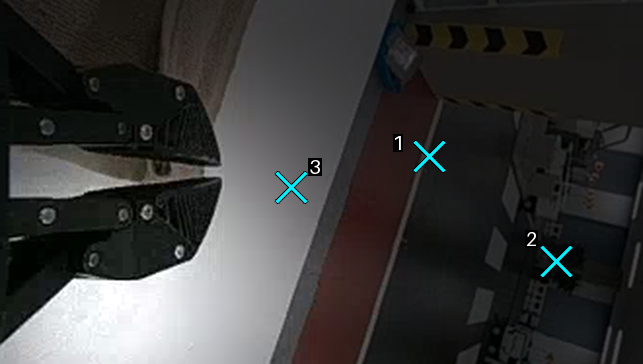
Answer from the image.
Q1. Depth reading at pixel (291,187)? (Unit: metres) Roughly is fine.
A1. About 0.4 m from the camera.

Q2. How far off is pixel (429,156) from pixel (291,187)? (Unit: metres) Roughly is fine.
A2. Straight line: 2.9 m.

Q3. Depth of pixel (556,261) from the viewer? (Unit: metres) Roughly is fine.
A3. Pixel (556,261) sits about 12.8 m away.

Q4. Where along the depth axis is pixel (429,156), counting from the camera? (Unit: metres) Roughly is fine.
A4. The camera is 3.2 m from pixel (429,156).

